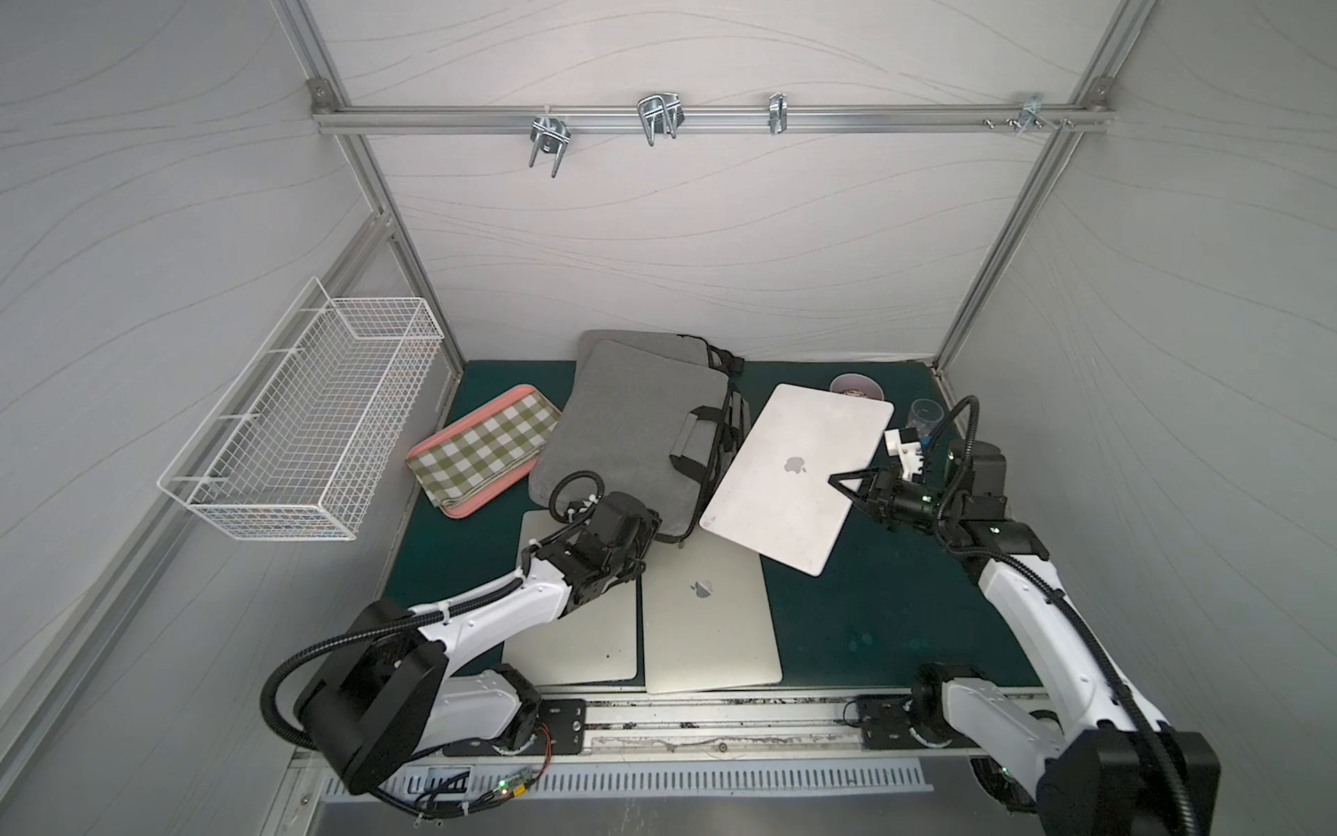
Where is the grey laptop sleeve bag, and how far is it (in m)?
(666, 431), 0.981 m
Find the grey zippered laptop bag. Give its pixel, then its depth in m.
(696, 349), 1.160 m
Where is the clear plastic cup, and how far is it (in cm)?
(920, 414), 106.8 cm
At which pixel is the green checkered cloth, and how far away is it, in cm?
(455, 467), 104.2 cm
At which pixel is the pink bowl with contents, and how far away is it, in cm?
(863, 385), 114.3 cm
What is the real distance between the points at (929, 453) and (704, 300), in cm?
59.8
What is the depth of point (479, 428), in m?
1.105
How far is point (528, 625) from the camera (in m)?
0.563
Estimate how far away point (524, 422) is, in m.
1.116
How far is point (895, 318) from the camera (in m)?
1.179
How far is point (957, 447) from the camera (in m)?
0.642
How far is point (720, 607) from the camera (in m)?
0.858
